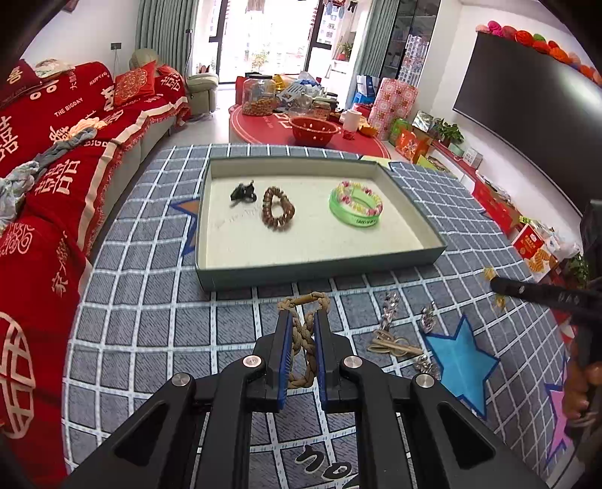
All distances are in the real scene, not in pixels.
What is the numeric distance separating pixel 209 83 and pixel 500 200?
2.71 meters

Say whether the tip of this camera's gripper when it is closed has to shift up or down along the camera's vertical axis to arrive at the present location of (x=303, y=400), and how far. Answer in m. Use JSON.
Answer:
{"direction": "down", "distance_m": 0.076}

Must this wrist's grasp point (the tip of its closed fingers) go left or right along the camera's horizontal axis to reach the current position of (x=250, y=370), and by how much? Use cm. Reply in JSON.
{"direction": "left", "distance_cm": 1.8}

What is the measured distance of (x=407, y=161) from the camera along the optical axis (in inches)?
80.17

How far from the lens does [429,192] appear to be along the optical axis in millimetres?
432

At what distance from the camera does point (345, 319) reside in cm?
21.0

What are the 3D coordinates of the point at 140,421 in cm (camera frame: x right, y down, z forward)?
(-4.8, 4.9, 4.3)

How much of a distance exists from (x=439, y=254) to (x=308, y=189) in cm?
20.9

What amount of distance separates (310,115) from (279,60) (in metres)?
3.70

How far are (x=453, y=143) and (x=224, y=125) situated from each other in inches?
90.93

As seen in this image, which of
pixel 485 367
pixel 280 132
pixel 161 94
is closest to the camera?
pixel 485 367

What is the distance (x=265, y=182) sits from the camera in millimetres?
333

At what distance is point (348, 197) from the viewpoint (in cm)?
29.5

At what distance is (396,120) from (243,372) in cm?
279.1

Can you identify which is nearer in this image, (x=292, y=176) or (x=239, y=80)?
(x=292, y=176)

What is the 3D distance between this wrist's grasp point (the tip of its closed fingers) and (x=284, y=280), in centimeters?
9.1

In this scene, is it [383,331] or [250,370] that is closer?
[250,370]

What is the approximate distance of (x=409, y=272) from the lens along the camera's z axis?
0.867ft

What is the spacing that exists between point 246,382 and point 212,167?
324 millimetres

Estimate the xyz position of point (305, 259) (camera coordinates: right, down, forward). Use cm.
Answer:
(0.2, 0.2, 24.7)

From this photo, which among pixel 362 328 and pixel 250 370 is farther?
pixel 362 328

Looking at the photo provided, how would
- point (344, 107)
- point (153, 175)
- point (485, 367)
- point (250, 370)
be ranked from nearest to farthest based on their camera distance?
1. point (250, 370)
2. point (485, 367)
3. point (153, 175)
4. point (344, 107)

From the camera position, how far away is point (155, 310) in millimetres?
181

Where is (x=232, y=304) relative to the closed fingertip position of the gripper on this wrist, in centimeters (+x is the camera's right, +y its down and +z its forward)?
(-6.4, 0.8, 7.1)

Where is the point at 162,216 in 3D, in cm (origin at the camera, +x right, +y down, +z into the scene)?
(-18.5, -5.4, 26.0)

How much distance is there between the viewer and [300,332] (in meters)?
0.13

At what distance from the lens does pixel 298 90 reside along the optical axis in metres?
1.01
